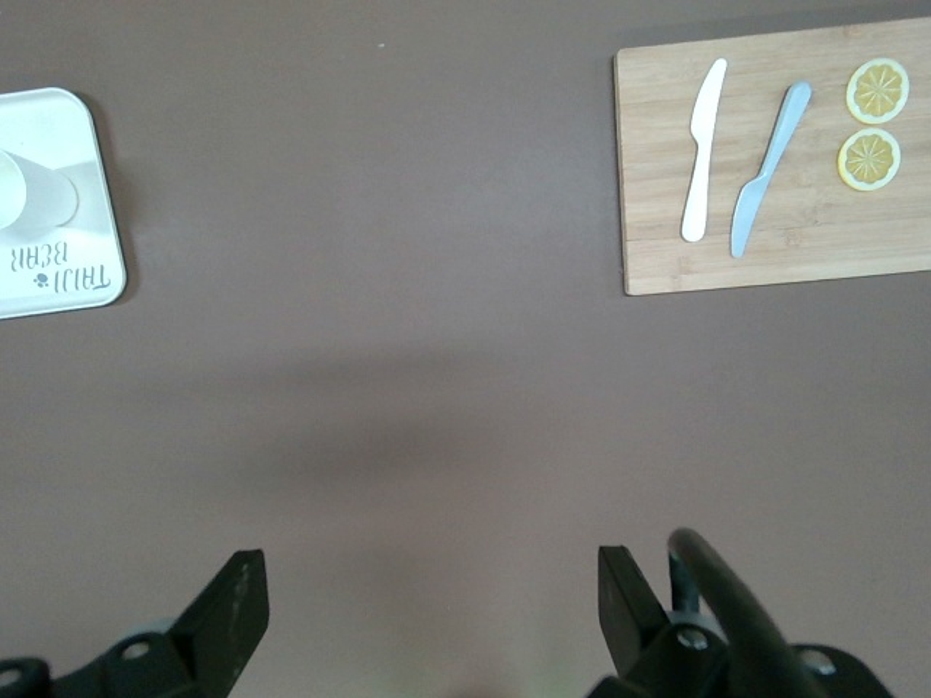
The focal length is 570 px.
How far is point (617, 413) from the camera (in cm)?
60.3
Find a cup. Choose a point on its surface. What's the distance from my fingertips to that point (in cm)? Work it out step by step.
Where the fingertips would meet: at (432, 556), depth ≈ 16.4 cm
Cup: at (37, 195), depth ≈ 51.9 cm
Forward = object depth - fingertip depth = 51.9 - 16.4 = 35.5 cm
Right of the fingertips ≈ -39.2 cm
Down from the fingertips ≈ -20.5 cm
Total distance = √(forward² + right² + down²) = √(35.5² + (-39.2)² + (-20.5)²) = 56.7 cm
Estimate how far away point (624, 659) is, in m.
0.12
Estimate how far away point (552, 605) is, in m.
0.64
